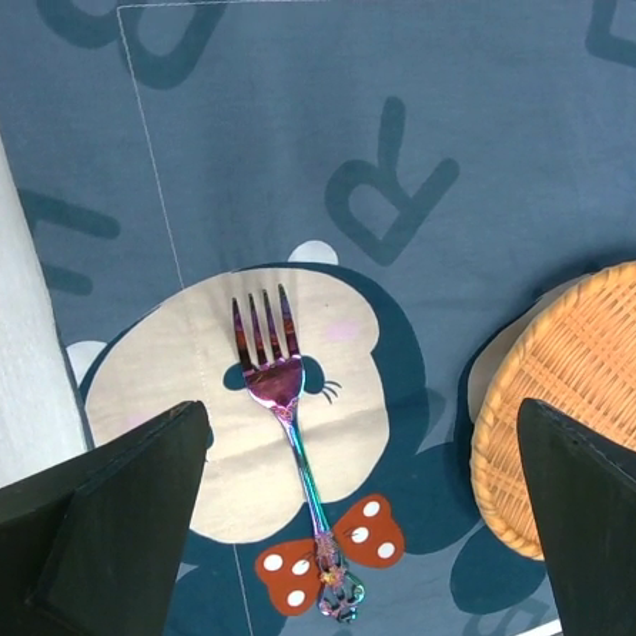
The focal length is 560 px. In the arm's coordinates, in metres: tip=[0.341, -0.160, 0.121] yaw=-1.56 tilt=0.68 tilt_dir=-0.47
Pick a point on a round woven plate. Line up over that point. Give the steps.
Round woven plate: pixel (632, 352)
Spot straight below the gripper: (280, 327)
Error right in the image ≈ 0.193 m
Error up in the image ≈ -0.032 m
Image right, in the arm's axes = (cos(yaw), sin(yaw)) = (cos(-1.56), sin(-1.56)) = (0.011, -1.000)
Image up, in the arm's axes = (-sin(yaw), cos(yaw)) = (1.000, 0.011)
Move = error right × image right + error up × image up = 0.193 × (0.011, -1.000) + (-0.032) × (1.000, 0.011) = (-0.030, -0.193) m
Target = tip + move = (0.341, -0.160) + (-0.030, -0.193) = (0.311, -0.353) m
Length of the move = √((-0.030)² + (-0.193)²) = 0.195 m
Lined up before moving (within 0.02 m)? 0.195 ≥ 0.02, so no
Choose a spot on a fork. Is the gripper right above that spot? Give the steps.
Fork: pixel (274, 381)
Spot straight below the gripper: (280, 327)
Error right in the image ≈ -0.004 m
Error up in the image ≈ -0.025 m
Image right, in the arm's axes = (cos(yaw), sin(yaw)) = (cos(-1.56), sin(-1.56)) = (0.011, -1.000)
Image up, in the arm's axes = (-sin(yaw), cos(yaw)) = (1.000, 0.011)
Move = error right × image right + error up × image up = -0.004 × (0.011, -1.000) + (-0.025) × (1.000, 0.011) = (-0.025, 0.004) m
Target = tip + move = (0.341, -0.160) + (-0.025, 0.004) = (0.316, -0.156) m
Length of the move = √((-0.025)² + 0.004²) = 0.025 m
Lined up (within 0.02 m)? 0.025 ≥ 0.02, so no
